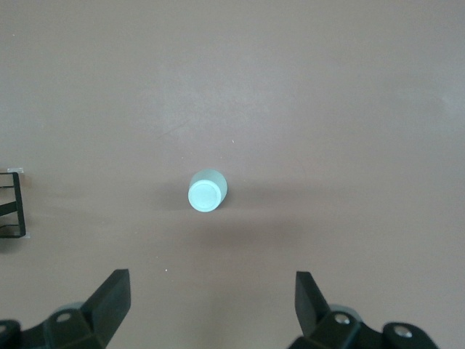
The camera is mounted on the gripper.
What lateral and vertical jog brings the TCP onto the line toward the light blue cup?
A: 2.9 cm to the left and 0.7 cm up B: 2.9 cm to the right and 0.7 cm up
A
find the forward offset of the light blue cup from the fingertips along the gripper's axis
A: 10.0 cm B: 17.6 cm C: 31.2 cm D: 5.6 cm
C
